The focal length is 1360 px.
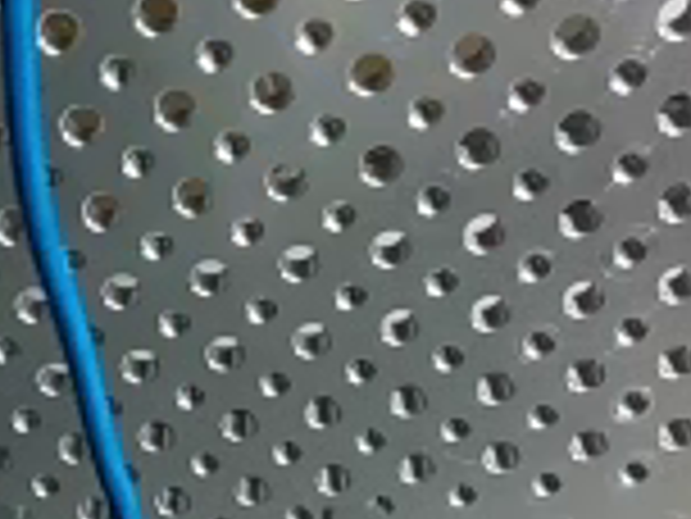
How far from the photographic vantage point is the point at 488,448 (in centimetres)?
33.2

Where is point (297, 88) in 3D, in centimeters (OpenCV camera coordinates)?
(-1.0, -3.5, 28.6)

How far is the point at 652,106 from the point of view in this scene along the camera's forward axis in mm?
295

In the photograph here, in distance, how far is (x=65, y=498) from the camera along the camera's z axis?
329 mm

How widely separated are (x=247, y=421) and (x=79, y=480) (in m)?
0.04

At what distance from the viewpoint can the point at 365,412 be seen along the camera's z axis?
324mm

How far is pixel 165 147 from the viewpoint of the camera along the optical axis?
0.29 m

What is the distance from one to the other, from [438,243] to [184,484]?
0.284 feet

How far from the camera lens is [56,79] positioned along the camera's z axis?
0.28 m

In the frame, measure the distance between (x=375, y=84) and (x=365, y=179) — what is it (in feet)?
0.07

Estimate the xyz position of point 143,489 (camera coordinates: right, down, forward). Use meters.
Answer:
(-0.049, 0.056, 0.331)

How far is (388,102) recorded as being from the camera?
289 millimetres

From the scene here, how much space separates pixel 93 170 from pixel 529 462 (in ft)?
0.42

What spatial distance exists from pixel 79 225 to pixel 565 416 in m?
0.12

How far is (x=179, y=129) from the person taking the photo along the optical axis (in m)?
0.29

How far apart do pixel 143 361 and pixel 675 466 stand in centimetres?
12.9

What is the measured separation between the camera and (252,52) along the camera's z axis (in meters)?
0.28

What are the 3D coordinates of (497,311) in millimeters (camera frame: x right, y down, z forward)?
(34, 12, 317)
